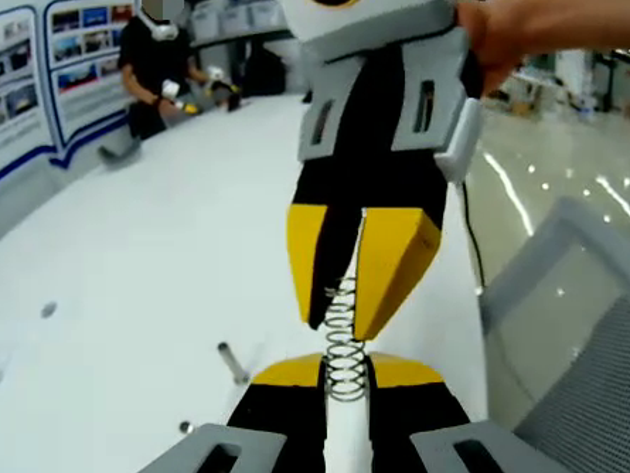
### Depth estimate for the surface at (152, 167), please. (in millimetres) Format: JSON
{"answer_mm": 805}

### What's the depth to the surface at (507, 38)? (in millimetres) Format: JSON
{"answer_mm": 126}

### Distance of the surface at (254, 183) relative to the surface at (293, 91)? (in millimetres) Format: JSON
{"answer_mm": 1810}

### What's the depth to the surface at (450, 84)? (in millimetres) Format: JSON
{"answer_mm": 94}

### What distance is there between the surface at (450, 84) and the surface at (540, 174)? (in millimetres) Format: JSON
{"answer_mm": 3332}

